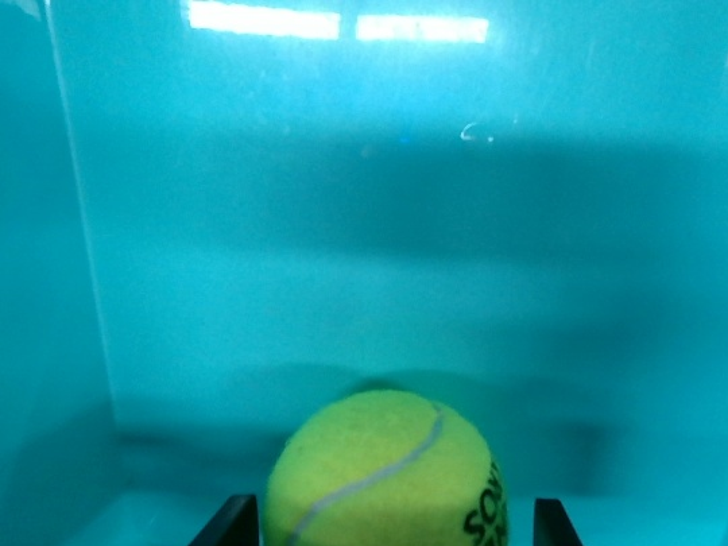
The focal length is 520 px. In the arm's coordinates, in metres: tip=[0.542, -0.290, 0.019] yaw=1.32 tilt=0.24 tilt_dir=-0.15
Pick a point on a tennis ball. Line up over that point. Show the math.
Tennis ball: pixel (387, 530)
Going straight down, the gripper lands at: (400, 515)
Gap right in the image ~ -0.001 m
Gap up in the image ~ 0.021 m, after correcting for the viewing angle (in raw pixels, the point is below the landing spot)
Image right, in the arm's axes = (cos(yaw), sin(yaw)) = (cos(1.32), sin(1.32)) = (0.248, 0.969)
Image up, in the arm's axes = (-sin(yaw), cos(yaw)) = (-0.969, 0.248)
Move = gap right * image right + gap up * image up = -0.001 * (0.248, 0.969) + 0.021 * (-0.969, 0.248) = (-0.021, 0.004) m
New position = tip + move = (0.542, -0.290) + (-0.021, 0.004) = (0.521, -0.286) m
Length of the move = sqrt((-0.021)**2 + 0.004**2) = 0.021 m
Lined up before the move (within 0.02 m)? 0.021 >= 0.02, so no
